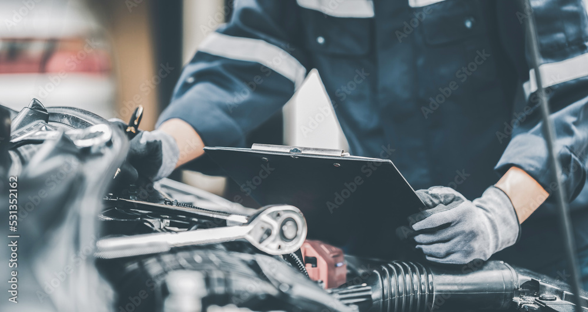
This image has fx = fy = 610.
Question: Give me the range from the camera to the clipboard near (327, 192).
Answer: Roughly 74.3 centimetres.

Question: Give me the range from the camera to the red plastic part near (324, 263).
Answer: Roughly 77.8 centimetres.

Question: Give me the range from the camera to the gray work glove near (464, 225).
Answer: Roughly 79.1 centimetres.

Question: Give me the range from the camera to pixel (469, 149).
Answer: Roughly 114.2 centimetres.

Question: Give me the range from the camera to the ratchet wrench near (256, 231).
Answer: Roughly 62.8 centimetres.

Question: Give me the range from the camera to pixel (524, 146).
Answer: Roughly 92.2 centimetres.

